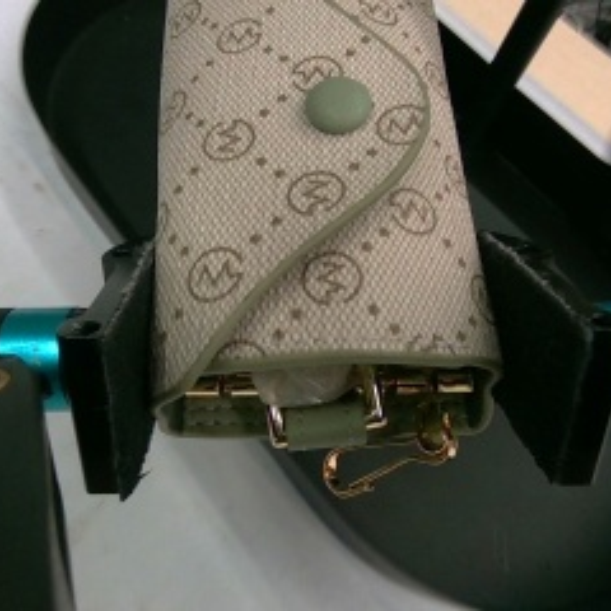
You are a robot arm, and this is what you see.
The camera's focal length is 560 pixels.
<question>From this photo, how wide is the green snap button? In inches, please.</question>
<answer>0.4 inches</answer>
<question>distance the key pouch seen at [316, 217] and the green snap button seen at [339, 103]
In inches, please.</question>
<answer>0.8 inches</answer>
